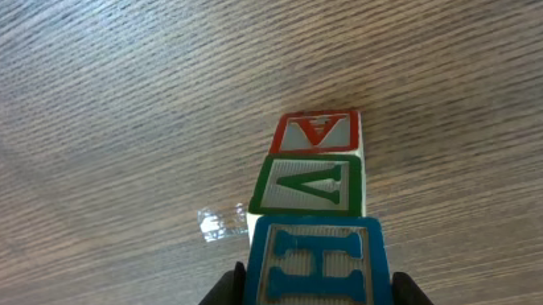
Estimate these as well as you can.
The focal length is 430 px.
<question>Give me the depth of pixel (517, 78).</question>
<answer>140mm or so.</answer>
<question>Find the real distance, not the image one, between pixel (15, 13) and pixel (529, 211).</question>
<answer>The distance is about 213mm.</answer>
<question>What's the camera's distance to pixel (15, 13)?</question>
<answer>164mm or so.</answer>
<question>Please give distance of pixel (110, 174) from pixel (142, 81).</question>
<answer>That's roughly 51mm.</answer>
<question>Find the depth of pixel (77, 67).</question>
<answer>Close to 171mm.</answer>
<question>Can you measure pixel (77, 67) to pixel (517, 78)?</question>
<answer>Around 162mm.</answer>
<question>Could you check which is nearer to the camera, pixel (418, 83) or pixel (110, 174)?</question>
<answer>The closer one is pixel (418, 83).</answer>
